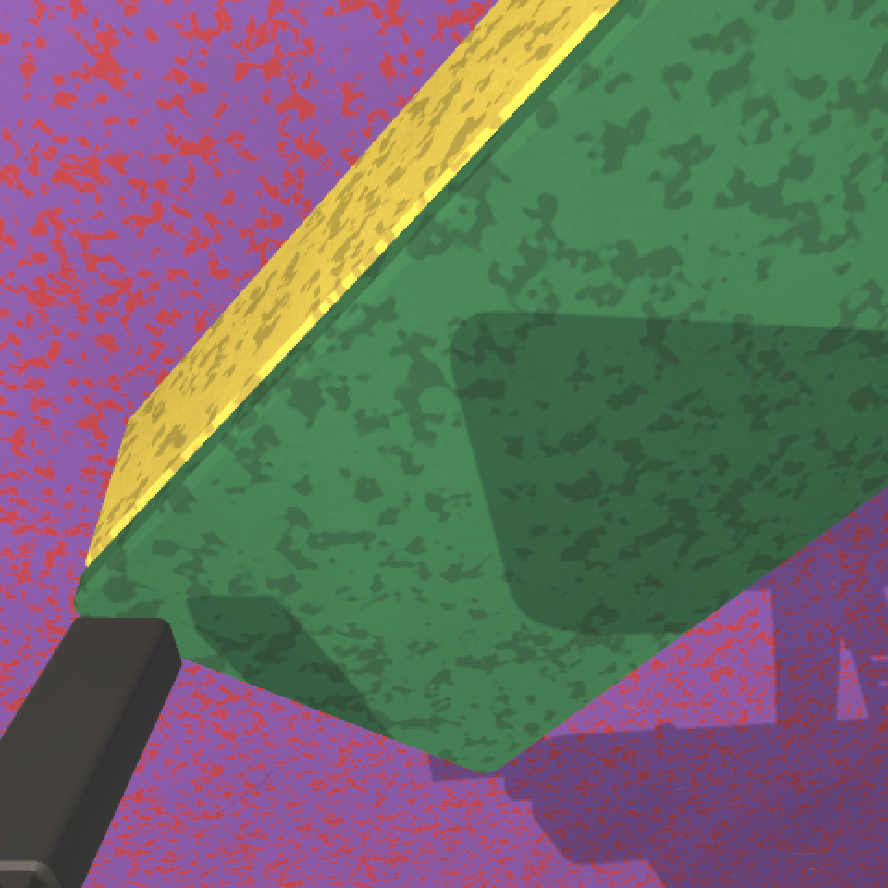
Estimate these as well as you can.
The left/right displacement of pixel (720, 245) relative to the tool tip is 2 centimetres to the right.
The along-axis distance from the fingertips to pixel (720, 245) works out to 2 centimetres.
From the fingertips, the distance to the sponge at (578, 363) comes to 3 centimetres.
